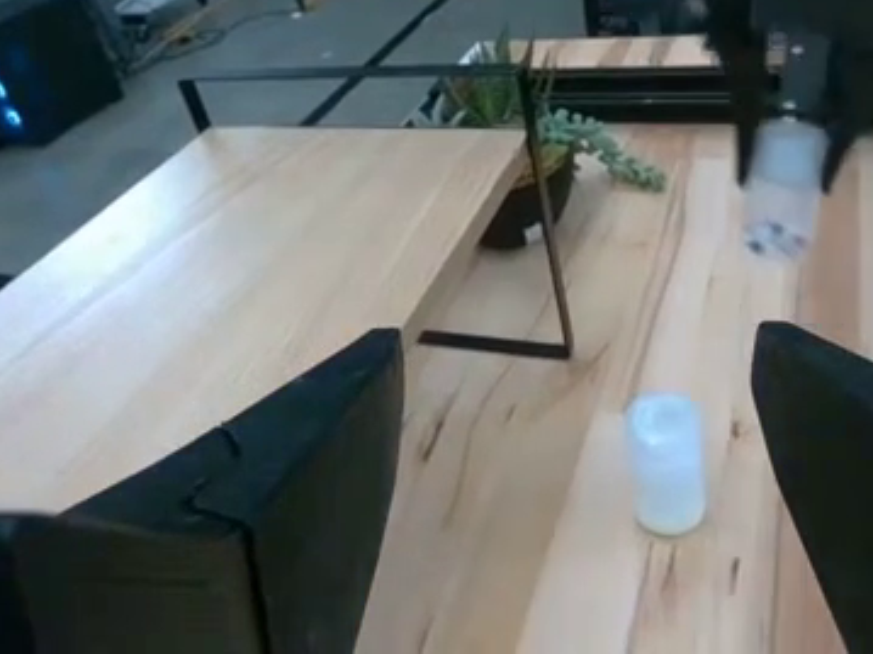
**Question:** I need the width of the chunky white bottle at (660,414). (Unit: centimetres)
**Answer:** 2.9 centimetres

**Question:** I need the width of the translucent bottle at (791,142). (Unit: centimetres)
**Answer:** 3.2 centimetres

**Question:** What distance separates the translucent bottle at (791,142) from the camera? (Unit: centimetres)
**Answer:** 35.1 centimetres

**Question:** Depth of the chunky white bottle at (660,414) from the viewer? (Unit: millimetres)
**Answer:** 337 millimetres

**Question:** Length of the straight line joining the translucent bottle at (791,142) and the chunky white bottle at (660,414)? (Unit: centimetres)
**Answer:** 13.4 centimetres

